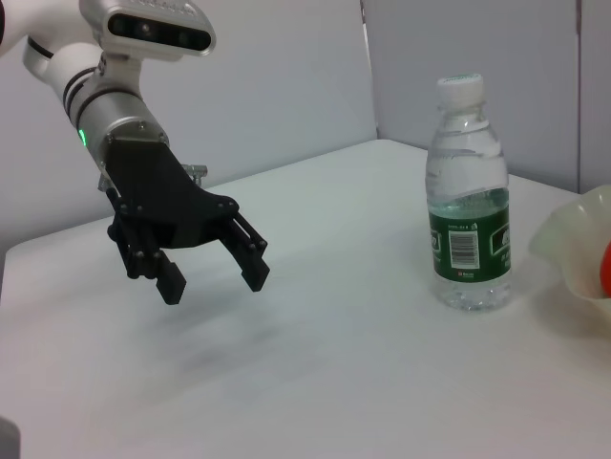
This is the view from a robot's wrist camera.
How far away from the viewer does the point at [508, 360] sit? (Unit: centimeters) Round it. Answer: 40 cm
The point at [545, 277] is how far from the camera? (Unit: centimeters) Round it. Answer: 49 cm
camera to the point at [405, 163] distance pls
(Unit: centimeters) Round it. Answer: 83 cm
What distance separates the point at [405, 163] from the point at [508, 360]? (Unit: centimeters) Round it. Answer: 47 cm
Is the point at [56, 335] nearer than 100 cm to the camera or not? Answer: Yes
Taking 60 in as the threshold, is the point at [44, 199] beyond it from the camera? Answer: No
